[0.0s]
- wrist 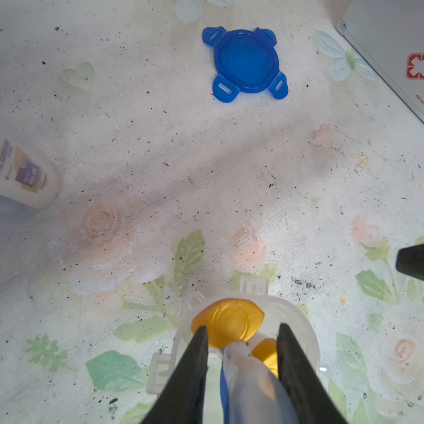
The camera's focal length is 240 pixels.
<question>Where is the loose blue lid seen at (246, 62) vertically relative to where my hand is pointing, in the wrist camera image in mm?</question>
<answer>104 millimetres up</answer>
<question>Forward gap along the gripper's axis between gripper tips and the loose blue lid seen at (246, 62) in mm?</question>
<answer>about 296 millimetres</answer>
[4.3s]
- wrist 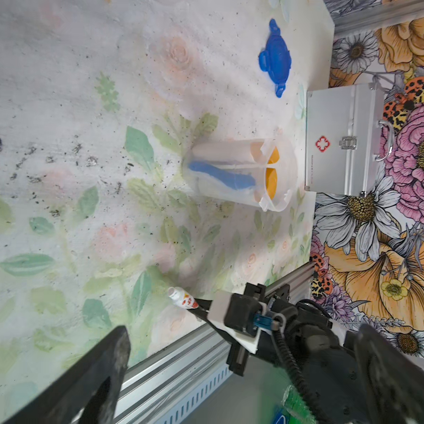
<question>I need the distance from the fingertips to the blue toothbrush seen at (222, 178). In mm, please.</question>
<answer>about 211 millimetres</answer>
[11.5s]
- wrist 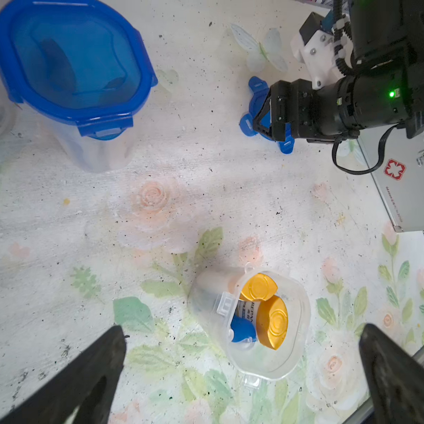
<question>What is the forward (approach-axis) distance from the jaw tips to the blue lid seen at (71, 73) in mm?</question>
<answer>about 107 millimetres</answer>
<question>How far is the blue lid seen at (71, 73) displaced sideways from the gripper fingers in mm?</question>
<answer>110 millimetres left</answer>
